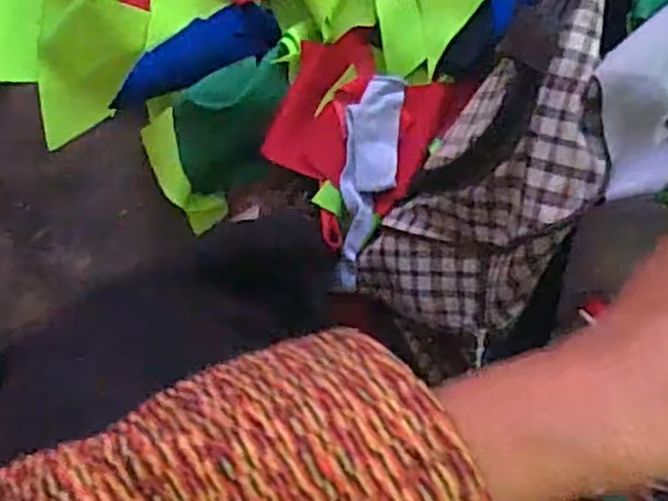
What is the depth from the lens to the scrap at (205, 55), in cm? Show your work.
Opposite edges: (110, 105), (280, 32)
Physical size across the view ≈ 15.9 cm
Apparent size = sqrt((280 - 110)^2 + (105 - 32)^2) = 185 px
Focal length ≈ 750 px
Distance from the camera = focal length * physical size / apparent size = 750 * 15.9 / 185 = 64.5 cm
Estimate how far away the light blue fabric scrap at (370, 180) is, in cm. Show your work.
Opposite edges: (376, 74), (353, 287)
Physical size across the view ≈ 17.7 cm
Apparent size = sqrt((376 - 353)^2 + (287 - 74)^2) = 214 px
Distance from the camera = focal length * physical size / apparent size = 750 * 17.7 / 214 = 62.0 cm
